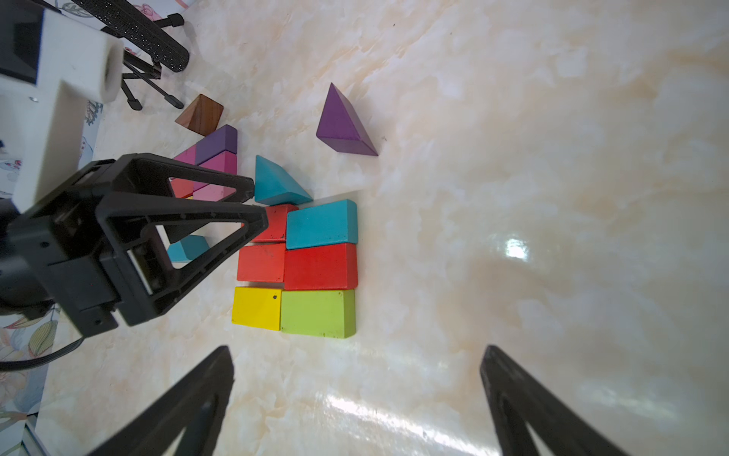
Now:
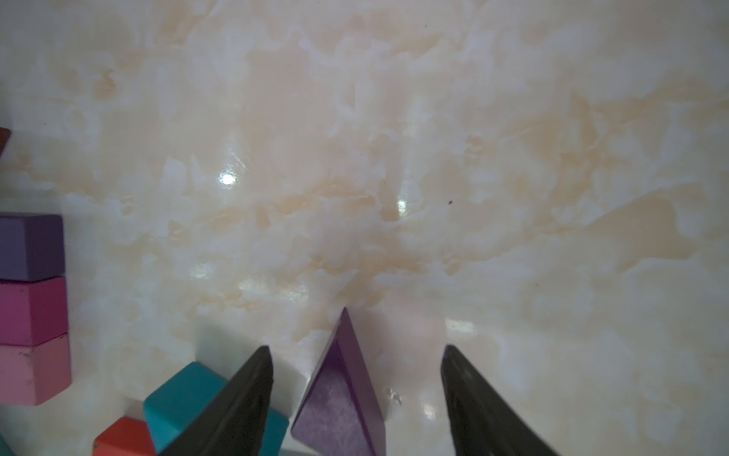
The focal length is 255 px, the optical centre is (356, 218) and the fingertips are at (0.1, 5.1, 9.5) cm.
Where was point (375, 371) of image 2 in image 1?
[370, 128]
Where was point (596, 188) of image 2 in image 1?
out of view
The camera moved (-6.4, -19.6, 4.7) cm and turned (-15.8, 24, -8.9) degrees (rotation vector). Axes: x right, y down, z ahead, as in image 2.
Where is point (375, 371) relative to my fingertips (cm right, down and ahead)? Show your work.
Match in image 1: (370, 128)
Lens distortion: small
Without the rotation = (370, 128) rotated by (15.8, -24, 8.9) degrees = (276, 23)
Shift in y = 23 - 371 = -348 px
Pixels from centre = 23 - 218 = -195 px
Depth = (focal length · move down - pixels from centre · move ahead) / shift = (255 · (-19.6) - (-195) · 4.7) / (-348) = (-4998 - (-916.5)) / (-348) = -4081.5 / (-348) = 11.7 cm
Right of the camera ≈ 0.9 cm
Down from the camera ≈ 6.5 cm
Offset = (right, down, depth) - fingertips = (0.9, 6.5, 11.7) - (0.1, 5.1, 9.5) = (0.8, 1.4, 2.2) cm
Is that point where the fingertips would close? no
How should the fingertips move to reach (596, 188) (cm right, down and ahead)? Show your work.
Match in image 1: out of view, so can't triangulate
Depth ≈ 11.3 cm
Right of the camera = (x - centre x) · depth / focal length = (596 - 356) · 11.3 / 255 = 10.6 cm
Down from the camera = (y - centre y) · depth / focal length = (188 - 218) · 11.3 / 255 = -1.3 cm
Offset = (right, down, depth) - fingertips = (10.6, -1.3, 11.3) - (0.1, 5.1, 9.5) = (10.5, -6.4, 1.8) cm
Is that point where the fingertips would close? no
